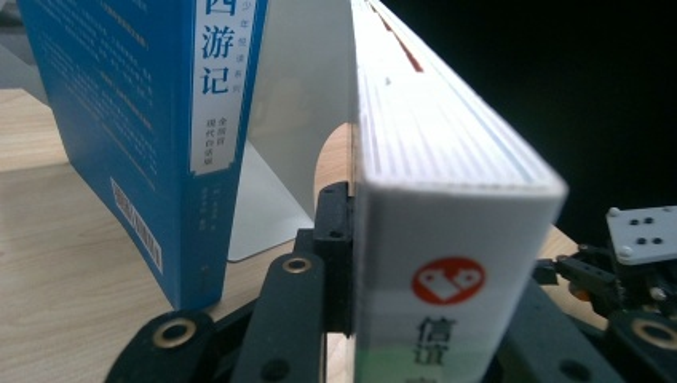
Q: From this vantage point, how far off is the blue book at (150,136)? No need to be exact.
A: Close to 6 inches.
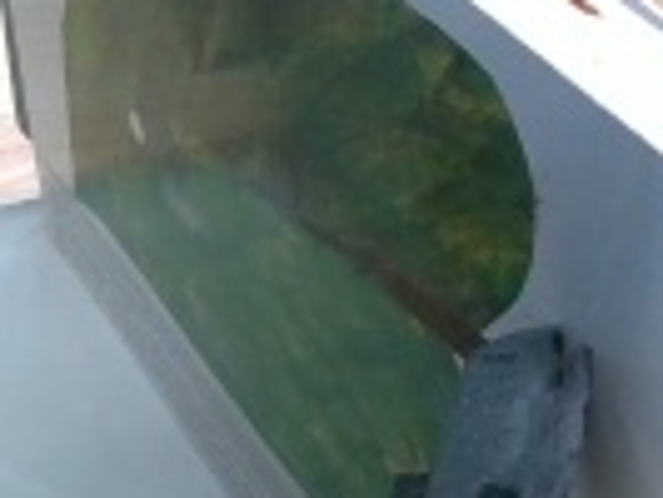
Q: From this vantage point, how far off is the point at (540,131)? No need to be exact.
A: Close to 4 inches.
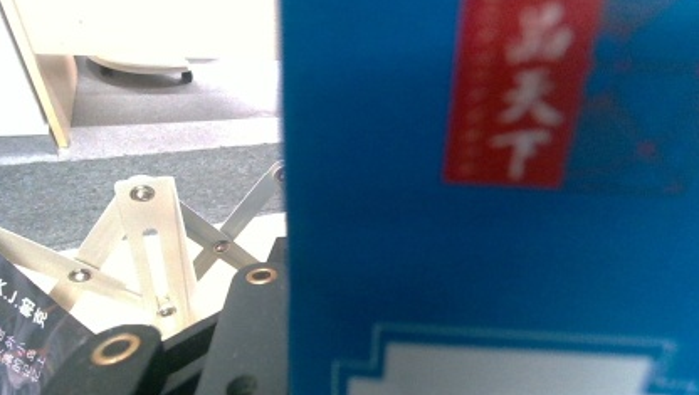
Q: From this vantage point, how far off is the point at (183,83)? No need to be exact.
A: Close to 69 inches.
